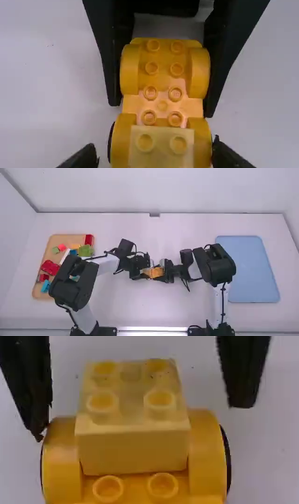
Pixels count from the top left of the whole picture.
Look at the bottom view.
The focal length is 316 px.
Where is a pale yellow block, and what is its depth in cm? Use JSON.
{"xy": [134, 449], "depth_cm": 9.0}
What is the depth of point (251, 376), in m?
0.10
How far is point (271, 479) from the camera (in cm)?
12.1
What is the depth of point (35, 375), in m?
0.09
